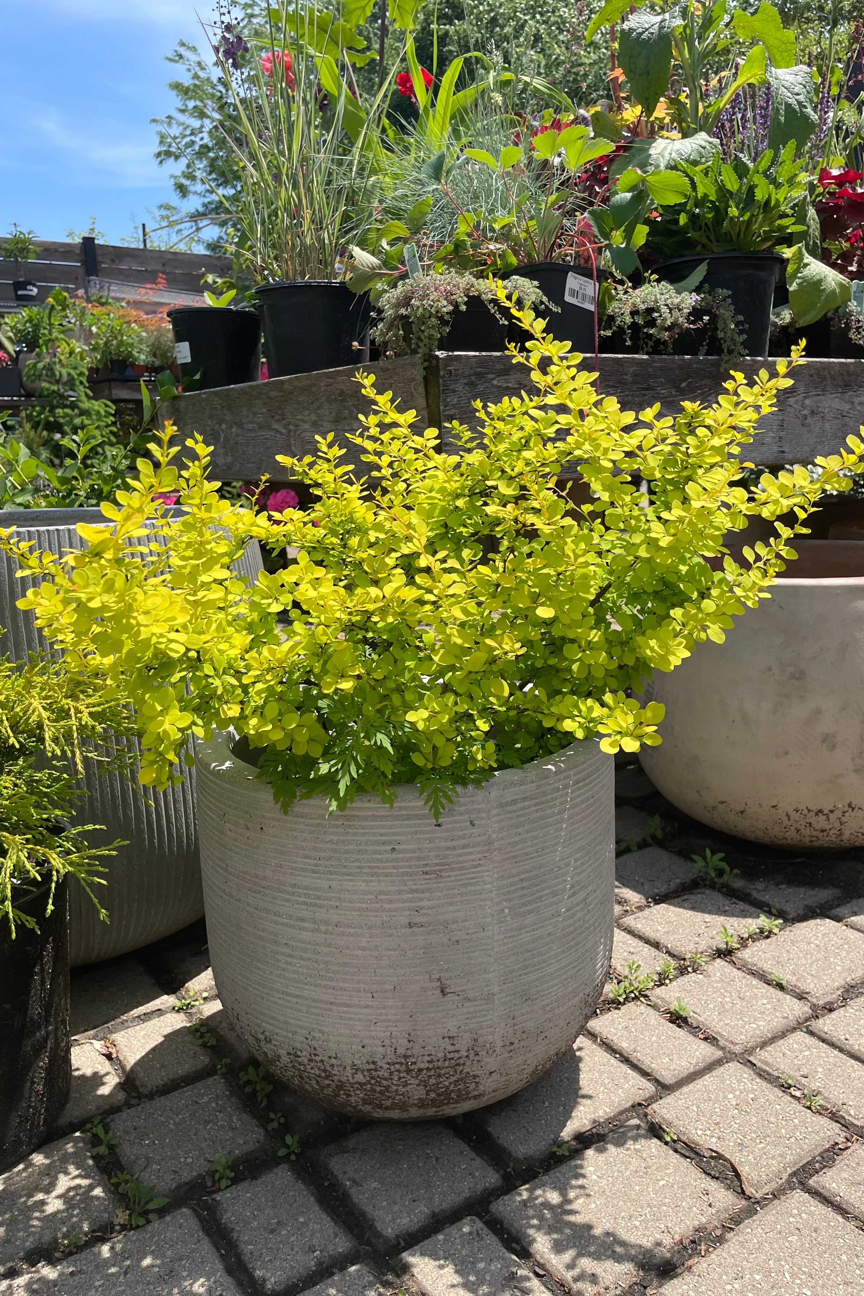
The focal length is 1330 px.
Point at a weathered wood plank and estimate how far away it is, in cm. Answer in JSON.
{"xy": [288, 415], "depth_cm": 199.0}
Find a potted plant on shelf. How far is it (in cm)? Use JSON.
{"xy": [447, 314], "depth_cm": 171.6}
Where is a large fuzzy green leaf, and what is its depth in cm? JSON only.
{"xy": [666, 153], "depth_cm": 190.2}
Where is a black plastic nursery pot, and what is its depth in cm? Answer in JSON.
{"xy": [740, 287], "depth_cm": 194.1}
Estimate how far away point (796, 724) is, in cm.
177.5
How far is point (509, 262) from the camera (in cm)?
190.9
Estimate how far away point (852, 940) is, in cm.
167.9
